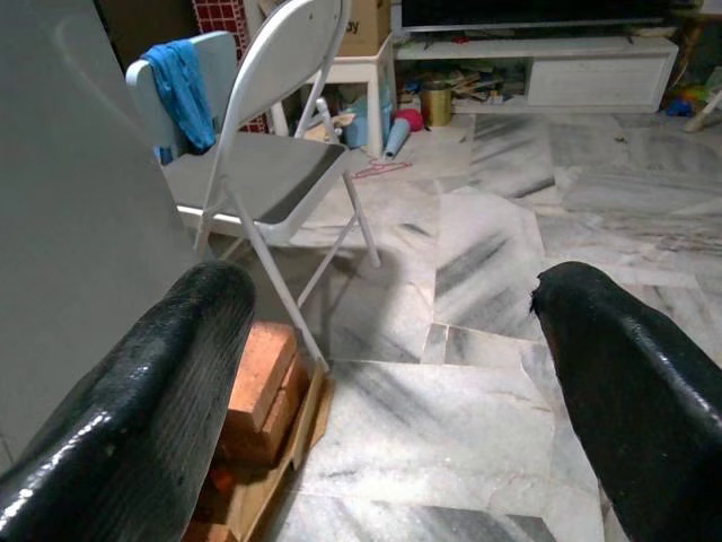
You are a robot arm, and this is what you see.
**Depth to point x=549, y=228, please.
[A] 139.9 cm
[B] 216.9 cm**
[A]

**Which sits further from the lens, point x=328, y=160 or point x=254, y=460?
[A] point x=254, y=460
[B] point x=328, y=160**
[B]

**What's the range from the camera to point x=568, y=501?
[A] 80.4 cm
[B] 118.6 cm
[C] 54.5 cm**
[A]

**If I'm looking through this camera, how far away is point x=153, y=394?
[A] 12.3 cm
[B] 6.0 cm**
[B]

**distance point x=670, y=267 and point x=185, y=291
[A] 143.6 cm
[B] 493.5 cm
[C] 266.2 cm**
[A]

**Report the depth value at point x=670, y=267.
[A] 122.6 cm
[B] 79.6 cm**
[A]

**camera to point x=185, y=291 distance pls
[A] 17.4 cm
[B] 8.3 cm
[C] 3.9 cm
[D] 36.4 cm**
[B]

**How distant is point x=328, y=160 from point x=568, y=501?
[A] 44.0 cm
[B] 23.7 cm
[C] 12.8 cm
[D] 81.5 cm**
[D]

